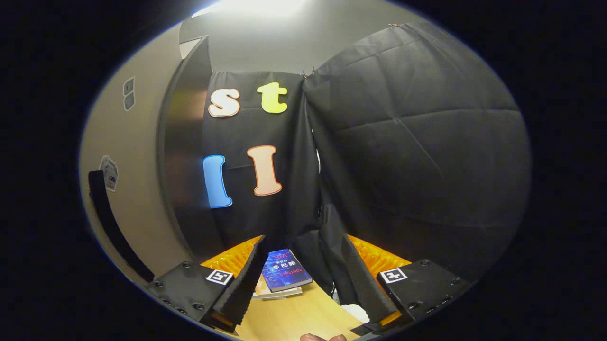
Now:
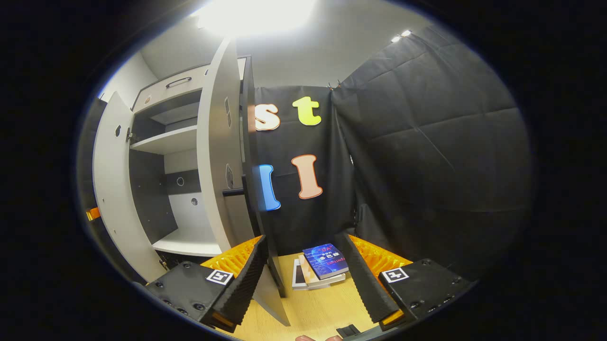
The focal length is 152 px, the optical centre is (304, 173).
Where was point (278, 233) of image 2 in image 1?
[229, 233]
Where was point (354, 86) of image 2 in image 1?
[329, 72]
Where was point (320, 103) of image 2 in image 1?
[289, 90]
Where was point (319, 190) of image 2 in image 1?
[278, 187]
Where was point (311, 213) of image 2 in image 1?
[268, 212]
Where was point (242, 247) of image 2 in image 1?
on the gripper
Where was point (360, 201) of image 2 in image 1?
[325, 201]
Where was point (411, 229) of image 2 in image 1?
[383, 238]
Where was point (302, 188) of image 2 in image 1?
[258, 183]
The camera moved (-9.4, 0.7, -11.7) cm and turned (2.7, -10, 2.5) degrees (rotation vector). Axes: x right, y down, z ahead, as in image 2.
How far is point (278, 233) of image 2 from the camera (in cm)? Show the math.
Same point in image 1: (229, 233)
Lens distortion: too large to triangulate
Estimated depth ~ 90.9 cm
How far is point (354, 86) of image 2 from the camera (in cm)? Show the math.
Same point in image 1: (329, 72)
Lens distortion: too large to triangulate
Estimated depth ~ 80.9 cm
